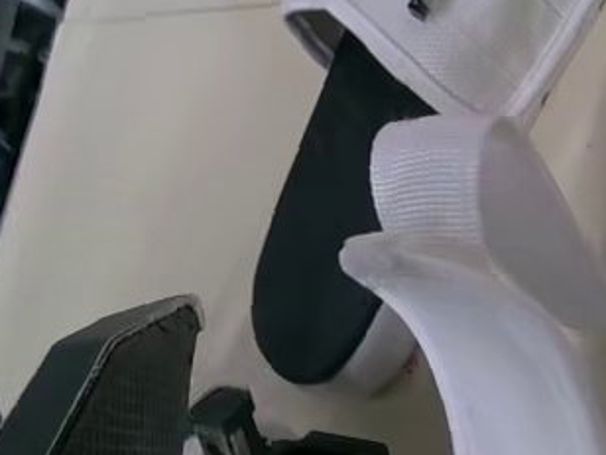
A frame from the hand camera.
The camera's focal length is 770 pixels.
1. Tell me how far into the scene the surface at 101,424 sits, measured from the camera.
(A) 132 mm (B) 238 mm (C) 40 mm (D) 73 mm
(D) 73 mm
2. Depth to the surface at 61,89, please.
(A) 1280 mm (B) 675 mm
(B) 675 mm
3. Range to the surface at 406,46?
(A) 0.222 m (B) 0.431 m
(A) 0.222 m
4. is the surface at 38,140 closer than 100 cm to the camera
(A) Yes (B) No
(A) Yes
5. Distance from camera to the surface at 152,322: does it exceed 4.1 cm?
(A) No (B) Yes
(B) Yes
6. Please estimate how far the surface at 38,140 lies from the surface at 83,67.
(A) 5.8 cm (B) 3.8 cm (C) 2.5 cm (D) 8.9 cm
(D) 8.9 cm
